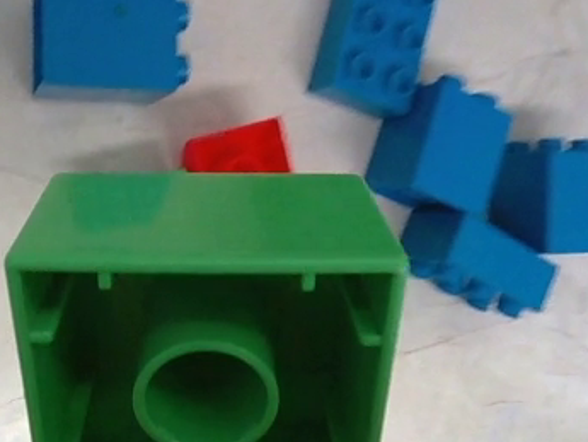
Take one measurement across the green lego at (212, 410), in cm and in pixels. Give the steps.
True span: about 3.0 cm
Edge pixels: (29, 410), (384, 410)
Apparent span = 384 - 29 = 355 px
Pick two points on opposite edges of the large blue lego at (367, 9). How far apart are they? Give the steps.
True span: about 3.4 cm
Edge pixels: (332, 0), (428, 25)
Apparent span = sqrt((428 - 332)^2 + (25 - 0)^2) = 99 px
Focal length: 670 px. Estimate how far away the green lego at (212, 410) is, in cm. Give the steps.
Depth = focal length * true span / apparent span = 670 * 3.0 / 355 = 5.7 cm
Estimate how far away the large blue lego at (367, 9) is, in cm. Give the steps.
Depth = focal length * true span / apparent span = 670 * 3.4 / 99 = 23.0 cm
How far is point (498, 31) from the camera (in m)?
0.268
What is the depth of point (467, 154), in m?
0.228
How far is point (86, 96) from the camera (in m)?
0.205
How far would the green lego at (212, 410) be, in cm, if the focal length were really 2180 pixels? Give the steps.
Depth = focal length * true span / apparent span = 2180 * 3.0 / 355 = 18.4 cm
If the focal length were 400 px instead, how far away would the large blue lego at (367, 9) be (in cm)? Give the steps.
Depth = focal length * true span / apparent span = 400 * 3.4 / 99 = 13.7 cm
